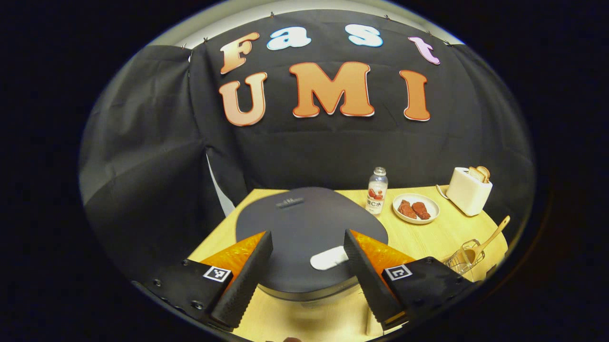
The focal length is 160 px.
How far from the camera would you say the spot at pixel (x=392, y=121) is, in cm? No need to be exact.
58 cm

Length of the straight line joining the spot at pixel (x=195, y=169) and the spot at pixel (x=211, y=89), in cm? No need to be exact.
58 cm

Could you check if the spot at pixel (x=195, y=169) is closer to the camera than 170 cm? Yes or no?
yes

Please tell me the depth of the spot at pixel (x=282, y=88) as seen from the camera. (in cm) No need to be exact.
61 cm

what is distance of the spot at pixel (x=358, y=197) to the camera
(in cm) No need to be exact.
65 cm

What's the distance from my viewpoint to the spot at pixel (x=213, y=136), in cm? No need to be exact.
83 cm

